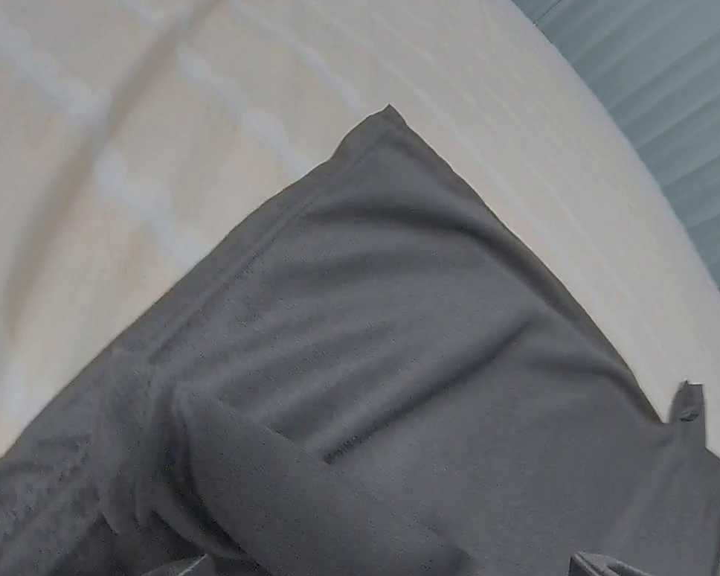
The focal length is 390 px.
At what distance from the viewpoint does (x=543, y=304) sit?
24.0 cm

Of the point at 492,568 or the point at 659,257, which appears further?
the point at 659,257

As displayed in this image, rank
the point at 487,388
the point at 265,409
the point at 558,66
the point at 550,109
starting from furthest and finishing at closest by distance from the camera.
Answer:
the point at 558,66 > the point at 550,109 > the point at 487,388 > the point at 265,409

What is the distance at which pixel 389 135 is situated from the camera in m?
0.231

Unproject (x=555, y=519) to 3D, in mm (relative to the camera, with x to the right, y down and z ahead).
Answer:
(105, 120, 166)

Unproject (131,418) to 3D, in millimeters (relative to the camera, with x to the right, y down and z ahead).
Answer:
(-69, 36, 101)

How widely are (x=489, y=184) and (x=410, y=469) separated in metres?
0.227

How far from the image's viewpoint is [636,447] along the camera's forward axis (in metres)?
0.245

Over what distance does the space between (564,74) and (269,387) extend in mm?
961

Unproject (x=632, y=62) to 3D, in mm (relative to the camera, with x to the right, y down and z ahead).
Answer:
(897, -825, 1086)

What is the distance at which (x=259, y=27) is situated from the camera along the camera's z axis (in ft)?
0.762

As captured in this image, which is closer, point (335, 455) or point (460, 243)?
point (335, 455)

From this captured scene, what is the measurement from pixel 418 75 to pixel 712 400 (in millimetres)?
652

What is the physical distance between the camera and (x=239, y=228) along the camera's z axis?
156mm

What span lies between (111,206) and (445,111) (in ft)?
0.858

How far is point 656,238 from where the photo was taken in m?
0.601

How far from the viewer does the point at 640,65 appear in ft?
3.530

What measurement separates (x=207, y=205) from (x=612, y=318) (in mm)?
346

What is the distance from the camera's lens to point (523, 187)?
1.061ft

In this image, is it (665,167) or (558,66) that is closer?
(558,66)

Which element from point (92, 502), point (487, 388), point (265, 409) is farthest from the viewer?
point (487, 388)

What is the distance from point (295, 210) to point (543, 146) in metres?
0.356

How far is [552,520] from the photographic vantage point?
0.539ft
